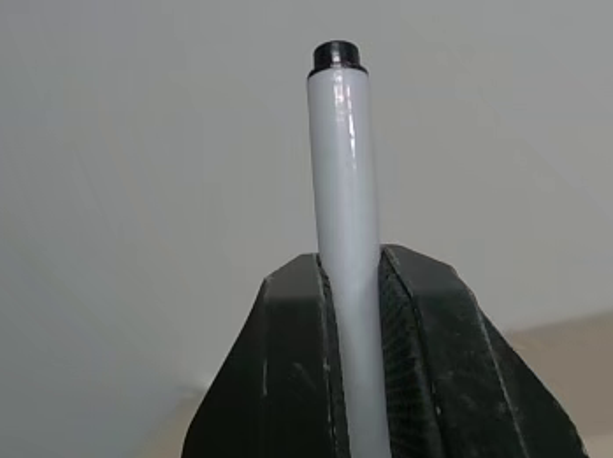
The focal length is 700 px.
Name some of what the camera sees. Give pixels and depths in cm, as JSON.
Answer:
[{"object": "marker", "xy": [353, 299], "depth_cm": 9.2}]

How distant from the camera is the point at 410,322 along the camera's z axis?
74 millimetres

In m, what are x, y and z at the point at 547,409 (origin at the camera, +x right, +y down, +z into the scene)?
(0.022, 0.017, 0.065)

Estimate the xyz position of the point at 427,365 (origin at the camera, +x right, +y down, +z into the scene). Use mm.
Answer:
(12, 13, 68)

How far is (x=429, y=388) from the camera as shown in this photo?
0.215ft

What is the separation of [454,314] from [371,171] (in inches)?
1.29

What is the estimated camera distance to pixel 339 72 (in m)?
0.10

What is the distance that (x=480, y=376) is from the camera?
0.07 m

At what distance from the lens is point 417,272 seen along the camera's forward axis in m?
0.08

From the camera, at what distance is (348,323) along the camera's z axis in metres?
0.09

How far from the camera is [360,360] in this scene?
0.09 m

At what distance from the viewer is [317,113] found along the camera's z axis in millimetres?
103
